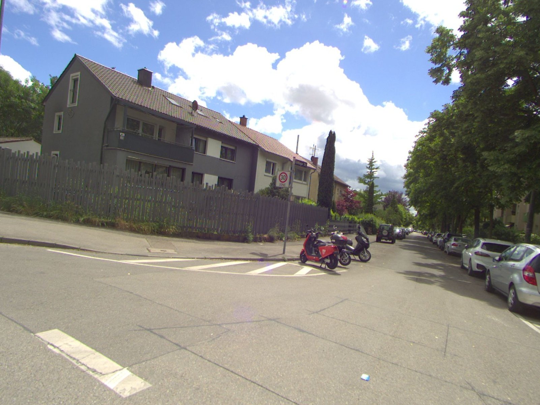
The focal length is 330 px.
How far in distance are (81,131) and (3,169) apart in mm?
10861

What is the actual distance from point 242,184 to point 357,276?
20374 millimetres

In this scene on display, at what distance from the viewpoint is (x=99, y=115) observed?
20.2m

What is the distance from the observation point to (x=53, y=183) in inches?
432

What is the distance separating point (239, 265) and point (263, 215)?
5.90 m

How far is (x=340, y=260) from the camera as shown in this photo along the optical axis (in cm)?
1018

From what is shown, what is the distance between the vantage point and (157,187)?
38.6 feet

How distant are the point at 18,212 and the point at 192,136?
13.3 metres

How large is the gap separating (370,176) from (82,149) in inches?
1967

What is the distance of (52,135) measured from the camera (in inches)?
942

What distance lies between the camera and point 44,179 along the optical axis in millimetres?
11049

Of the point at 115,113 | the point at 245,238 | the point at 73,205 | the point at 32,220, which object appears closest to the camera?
the point at 32,220

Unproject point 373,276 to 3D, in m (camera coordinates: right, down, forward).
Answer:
(3.09, 2.14, 9.83)

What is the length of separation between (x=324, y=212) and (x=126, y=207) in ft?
50.3

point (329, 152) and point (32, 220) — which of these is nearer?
point (32, 220)

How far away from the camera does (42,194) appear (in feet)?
36.2

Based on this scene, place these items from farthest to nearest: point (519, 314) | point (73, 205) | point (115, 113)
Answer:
point (115, 113) → point (73, 205) → point (519, 314)

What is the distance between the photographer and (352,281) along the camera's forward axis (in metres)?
8.59

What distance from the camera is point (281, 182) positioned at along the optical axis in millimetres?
12405

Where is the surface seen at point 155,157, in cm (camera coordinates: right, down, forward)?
(-701, -266, 2066)

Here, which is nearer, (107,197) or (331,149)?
(107,197)

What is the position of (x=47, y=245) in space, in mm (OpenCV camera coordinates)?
(-5056, 934, 7639)

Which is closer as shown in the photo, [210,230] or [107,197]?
[107,197]
